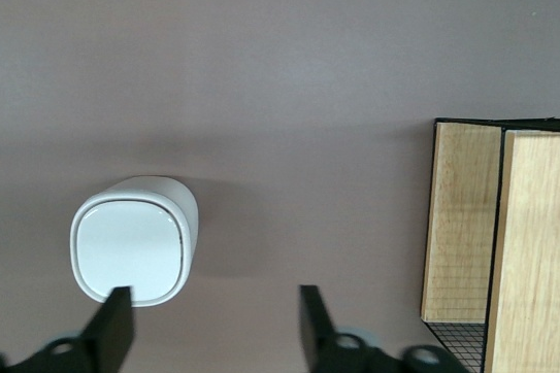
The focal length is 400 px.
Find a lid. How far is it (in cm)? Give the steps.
Pixel: (128, 241)
Opposite edges: (72, 252), (182, 252)
Apparent span = 182 - 72 = 110 px
Physical span ≈ 12.3 cm
Distance = focal length * physical span / apparent span = 400 * 12.3 / 110 = 44.7 cm
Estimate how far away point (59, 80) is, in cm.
55.0
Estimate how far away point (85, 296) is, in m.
0.59
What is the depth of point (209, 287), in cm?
58.8
